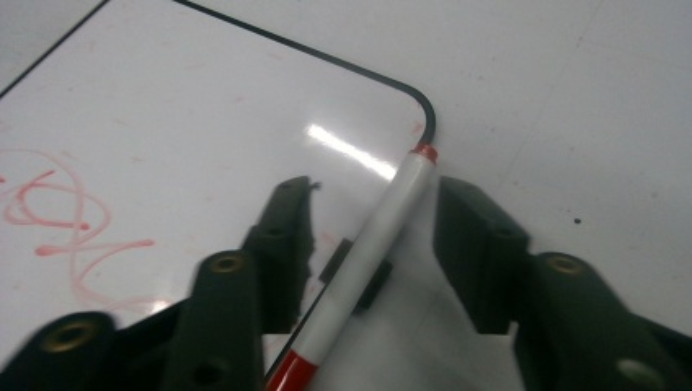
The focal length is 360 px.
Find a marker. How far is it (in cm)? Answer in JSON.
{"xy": [368, 261], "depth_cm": 11.1}
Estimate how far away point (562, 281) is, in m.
0.063
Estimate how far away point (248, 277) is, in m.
0.064
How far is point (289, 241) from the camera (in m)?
0.073
